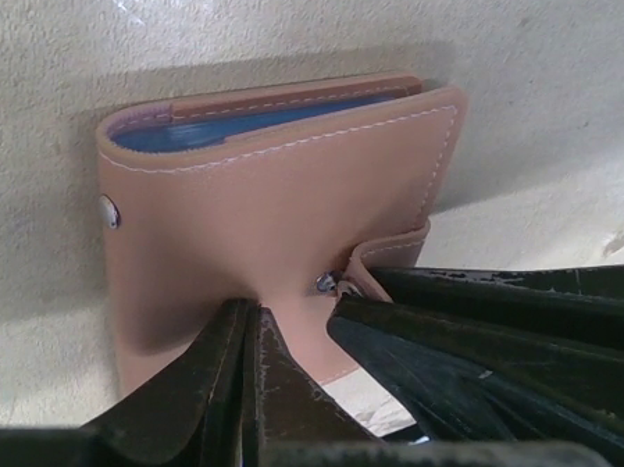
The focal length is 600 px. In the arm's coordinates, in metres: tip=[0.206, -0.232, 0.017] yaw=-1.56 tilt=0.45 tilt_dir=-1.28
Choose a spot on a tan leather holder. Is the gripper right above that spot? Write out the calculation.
Tan leather holder: at (271, 209)
Where the gripper would land: (228, 283)
Offset right in the picture ≈ 0.005 m
Offset up in the picture ≈ 0.035 m
Picture right, in the arm's axes = (cos(yaw), sin(yaw)) = (cos(-1.56), sin(-1.56)) = (0.011, -1.000)
Picture up, in the arm's axes = (-sin(yaw), cos(yaw)) = (1.000, 0.011)
Move = offset right × picture right + offset up × picture up = 0.005 × (0.011, -1.000) + 0.035 × (1.000, 0.011) = (0.035, -0.005) m
Goal = tip + move = (0.206, -0.232) + (0.035, -0.005) = (0.241, -0.237) m
Distance to move = √(0.035² + (-0.005)²) = 0.035 m
Lined up (within 0.02 m)? 0.035 ≥ 0.02, so no
